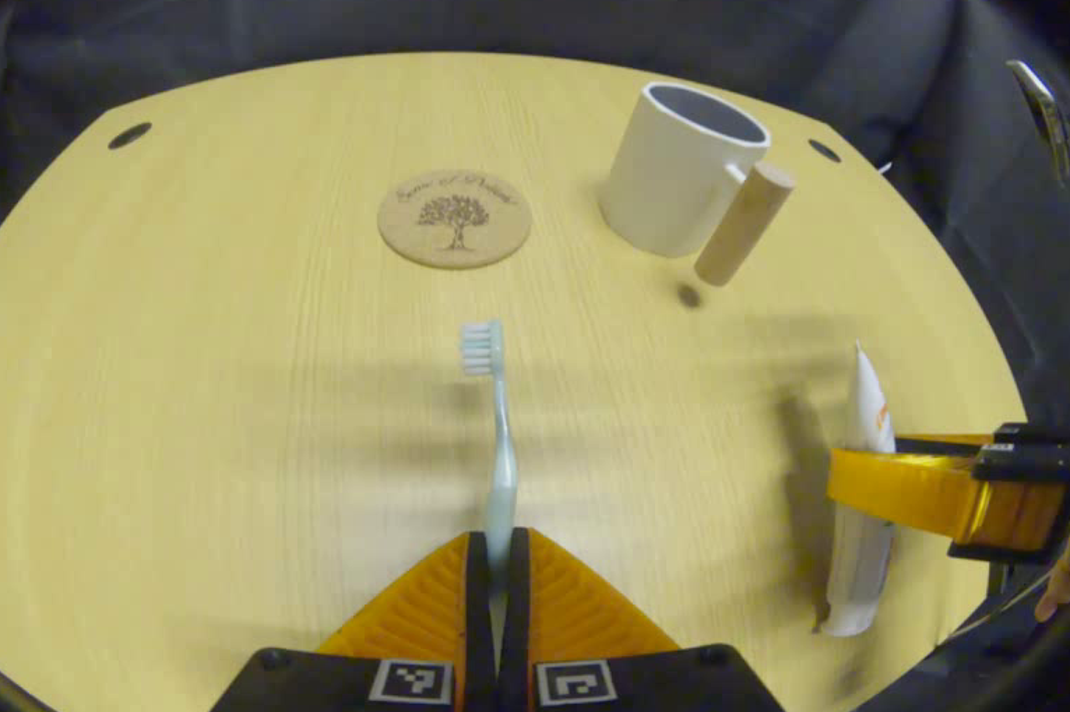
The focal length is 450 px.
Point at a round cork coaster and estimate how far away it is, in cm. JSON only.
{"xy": [451, 219], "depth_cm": 24.9}
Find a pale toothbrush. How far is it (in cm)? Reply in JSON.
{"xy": [482, 335], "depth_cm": 15.5}
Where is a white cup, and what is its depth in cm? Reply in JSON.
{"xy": [694, 147], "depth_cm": 19.6}
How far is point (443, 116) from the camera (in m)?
0.338
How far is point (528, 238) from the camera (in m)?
0.256
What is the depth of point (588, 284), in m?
0.242
